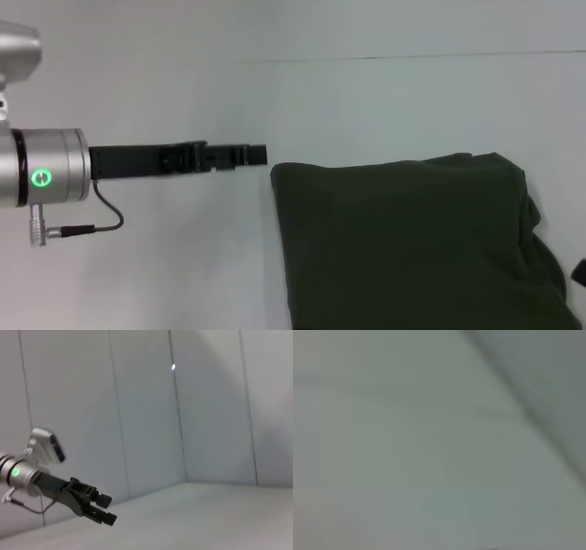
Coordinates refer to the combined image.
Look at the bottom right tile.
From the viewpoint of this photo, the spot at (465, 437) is 641 millimetres away.
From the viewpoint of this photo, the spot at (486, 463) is 631 millimetres away.
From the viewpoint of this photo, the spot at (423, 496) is 484 millimetres away.
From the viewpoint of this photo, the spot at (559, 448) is 867 millimetres away.
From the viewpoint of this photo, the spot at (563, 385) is 869 millimetres away.
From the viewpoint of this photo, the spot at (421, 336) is 768 millimetres away.
